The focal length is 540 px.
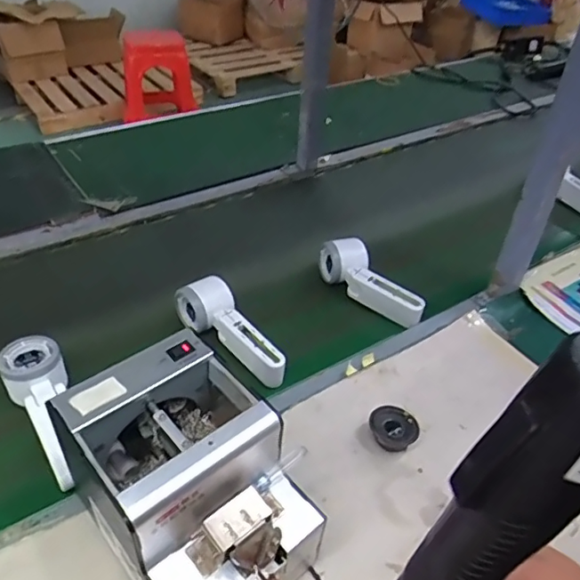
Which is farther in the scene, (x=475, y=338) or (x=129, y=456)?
(x=475, y=338)

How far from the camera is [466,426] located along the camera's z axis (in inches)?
22.85

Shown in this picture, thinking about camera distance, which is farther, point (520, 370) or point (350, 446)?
point (520, 370)

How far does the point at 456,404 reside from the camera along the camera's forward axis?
60.5 centimetres

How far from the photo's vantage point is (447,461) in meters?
0.547

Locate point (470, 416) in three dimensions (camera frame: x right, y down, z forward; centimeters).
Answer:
(19.8, 13.9, 58.8)

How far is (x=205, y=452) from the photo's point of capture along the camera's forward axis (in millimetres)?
365

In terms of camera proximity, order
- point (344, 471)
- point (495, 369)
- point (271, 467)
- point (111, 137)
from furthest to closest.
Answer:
point (111, 137)
point (495, 369)
point (344, 471)
point (271, 467)

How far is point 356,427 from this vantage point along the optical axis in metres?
0.573

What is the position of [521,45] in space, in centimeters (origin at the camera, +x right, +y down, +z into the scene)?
(88.4, -93.2, 204.4)

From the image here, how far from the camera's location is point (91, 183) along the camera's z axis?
3.377 feet

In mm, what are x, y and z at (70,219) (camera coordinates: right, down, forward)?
(-355, -115, 868)

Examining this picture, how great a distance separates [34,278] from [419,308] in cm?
55.8

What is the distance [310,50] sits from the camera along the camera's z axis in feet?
3.049

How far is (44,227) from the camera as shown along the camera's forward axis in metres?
0.849

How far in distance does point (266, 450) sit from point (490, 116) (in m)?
1.200

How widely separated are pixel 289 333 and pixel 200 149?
1.369ft

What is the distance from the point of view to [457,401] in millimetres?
609

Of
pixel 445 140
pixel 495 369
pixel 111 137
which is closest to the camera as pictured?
pixel 495 369

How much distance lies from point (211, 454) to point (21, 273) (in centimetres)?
55.9

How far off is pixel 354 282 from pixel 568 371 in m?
0.568

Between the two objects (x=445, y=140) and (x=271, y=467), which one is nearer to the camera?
(x=271, y=467)

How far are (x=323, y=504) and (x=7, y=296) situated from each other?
0.557 m
